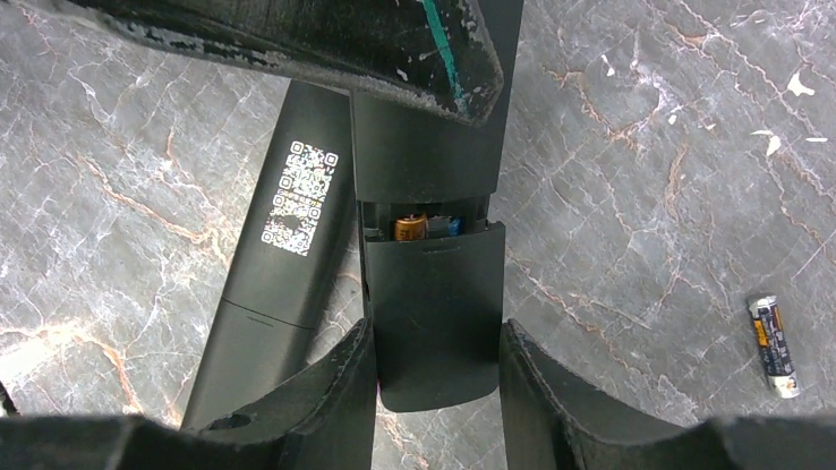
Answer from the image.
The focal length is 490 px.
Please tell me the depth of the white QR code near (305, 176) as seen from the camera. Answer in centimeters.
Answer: 18.5 cm.
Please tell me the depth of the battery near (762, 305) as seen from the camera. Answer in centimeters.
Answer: 19.1 cm.
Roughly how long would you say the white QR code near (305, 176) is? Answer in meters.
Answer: 0.040 m.
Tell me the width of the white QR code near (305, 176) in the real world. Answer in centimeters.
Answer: 1.7 cm.
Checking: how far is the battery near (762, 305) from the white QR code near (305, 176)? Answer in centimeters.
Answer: 18.4 cm.
